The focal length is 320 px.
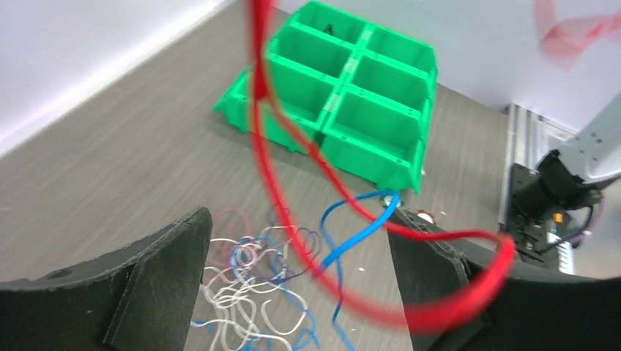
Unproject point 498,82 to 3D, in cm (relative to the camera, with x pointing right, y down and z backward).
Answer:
(44.3, -22.0, -74.0)

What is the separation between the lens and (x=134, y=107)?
20.72 inches

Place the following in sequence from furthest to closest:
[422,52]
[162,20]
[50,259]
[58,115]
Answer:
[422,52] → [162,20] → [58,115] → [50,259]

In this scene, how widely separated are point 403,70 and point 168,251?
1.965 feet

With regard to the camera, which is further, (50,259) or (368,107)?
(368,107)

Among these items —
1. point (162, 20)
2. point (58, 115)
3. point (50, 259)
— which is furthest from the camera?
point (162, 20)

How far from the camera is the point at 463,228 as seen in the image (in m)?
0.52

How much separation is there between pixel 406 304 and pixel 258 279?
1.033 feet

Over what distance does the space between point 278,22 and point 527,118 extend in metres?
0.63

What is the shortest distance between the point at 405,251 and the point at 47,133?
555mm

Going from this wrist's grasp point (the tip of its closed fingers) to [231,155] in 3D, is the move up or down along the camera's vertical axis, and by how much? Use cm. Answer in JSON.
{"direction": "up", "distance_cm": 5.2}

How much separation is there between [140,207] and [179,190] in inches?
2.19

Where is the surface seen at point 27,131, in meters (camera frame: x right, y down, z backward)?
(-0.416, -0.066, -0.461)

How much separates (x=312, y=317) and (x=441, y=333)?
1.089 feet

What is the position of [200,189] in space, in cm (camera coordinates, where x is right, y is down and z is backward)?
(-16.2, 1.9, -46.5)

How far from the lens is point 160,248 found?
0.09 meters

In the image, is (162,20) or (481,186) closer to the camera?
(481,186)

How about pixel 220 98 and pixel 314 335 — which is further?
pixel 220 98

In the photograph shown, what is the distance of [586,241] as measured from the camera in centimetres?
55.7

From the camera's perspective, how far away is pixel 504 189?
1.942 feet

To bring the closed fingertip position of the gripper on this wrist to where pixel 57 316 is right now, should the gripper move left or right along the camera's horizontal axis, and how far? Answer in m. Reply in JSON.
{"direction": "left", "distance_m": 0.041}

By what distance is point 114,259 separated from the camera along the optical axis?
86mm

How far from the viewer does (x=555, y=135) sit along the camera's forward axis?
71.9 centimetres

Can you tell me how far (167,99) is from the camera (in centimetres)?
55.1

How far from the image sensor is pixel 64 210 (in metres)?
0.41

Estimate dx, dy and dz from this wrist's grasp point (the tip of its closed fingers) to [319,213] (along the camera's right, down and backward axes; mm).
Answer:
(17, 38, -334)

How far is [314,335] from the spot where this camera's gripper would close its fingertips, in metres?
0.29
